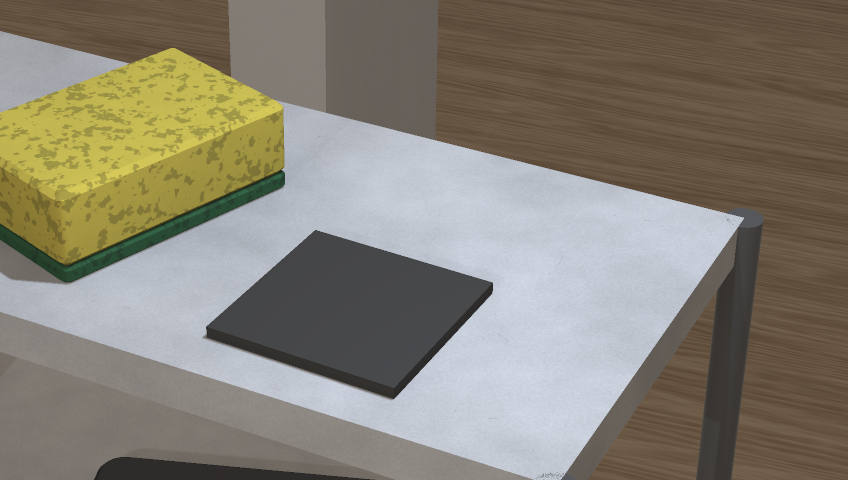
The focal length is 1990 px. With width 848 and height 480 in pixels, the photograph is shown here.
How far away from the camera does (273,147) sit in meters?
0.689

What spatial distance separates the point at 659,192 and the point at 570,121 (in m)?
0.238

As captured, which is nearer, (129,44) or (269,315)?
(269,315)

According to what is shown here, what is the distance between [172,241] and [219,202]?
0.075 feet

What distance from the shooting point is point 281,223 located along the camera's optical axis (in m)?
0.681

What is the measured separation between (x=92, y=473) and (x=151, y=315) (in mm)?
175

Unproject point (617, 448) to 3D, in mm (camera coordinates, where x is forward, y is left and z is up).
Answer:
(2314, -225, -242)

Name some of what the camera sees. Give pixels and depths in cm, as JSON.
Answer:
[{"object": "tile", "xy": [351, 313], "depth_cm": 62.7}]

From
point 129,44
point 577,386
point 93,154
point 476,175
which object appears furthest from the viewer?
point 129,44

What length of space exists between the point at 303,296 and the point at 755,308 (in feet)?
6.537

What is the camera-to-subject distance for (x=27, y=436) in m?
0.806

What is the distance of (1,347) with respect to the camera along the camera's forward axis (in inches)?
25.18

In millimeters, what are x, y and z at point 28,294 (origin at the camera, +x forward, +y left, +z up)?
(641, 127, -18)

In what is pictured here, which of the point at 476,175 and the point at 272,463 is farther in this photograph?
the point at 272,463

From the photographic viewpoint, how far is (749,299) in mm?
701

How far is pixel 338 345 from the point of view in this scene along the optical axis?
2.006ft

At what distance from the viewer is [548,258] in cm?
66.4

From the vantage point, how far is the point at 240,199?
2.255 ft
